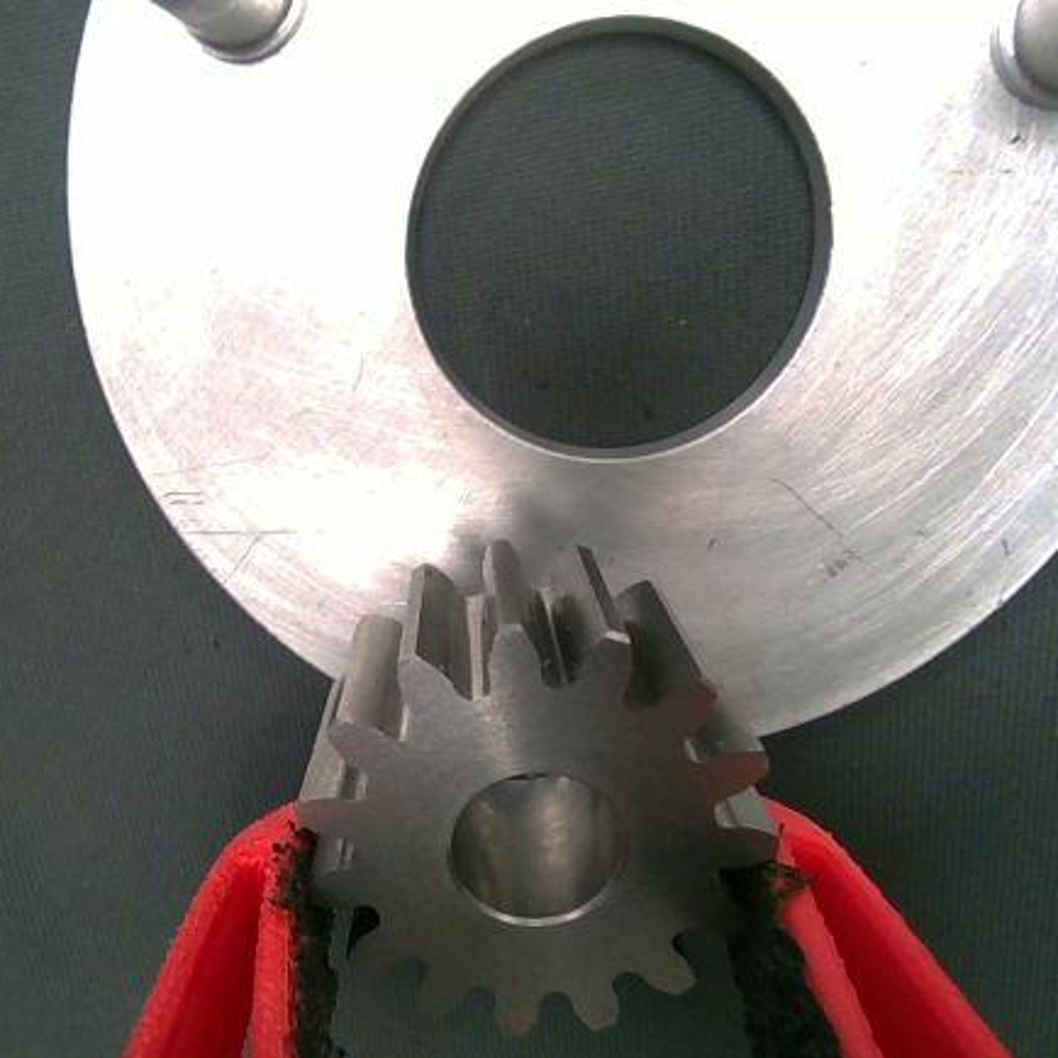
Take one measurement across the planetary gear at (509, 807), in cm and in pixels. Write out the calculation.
True size ≈ 3.6 cm
Edges: (362, 906), (704, 677)
Size in pixels = √((704 − 362)² + (906 − 677)²) = 412 px
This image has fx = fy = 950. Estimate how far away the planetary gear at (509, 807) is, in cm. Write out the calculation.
Distance = focal length × true size / size in pixels = 950 × 3.6 / 412 = 8.3 cm
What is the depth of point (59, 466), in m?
0.132
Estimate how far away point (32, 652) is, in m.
0.143
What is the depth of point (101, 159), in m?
0.116
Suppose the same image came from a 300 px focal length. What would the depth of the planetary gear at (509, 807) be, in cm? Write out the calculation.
Distance = focal length × true size / size in pixels = 300 × 3.6 / 412 = 2.6 cm
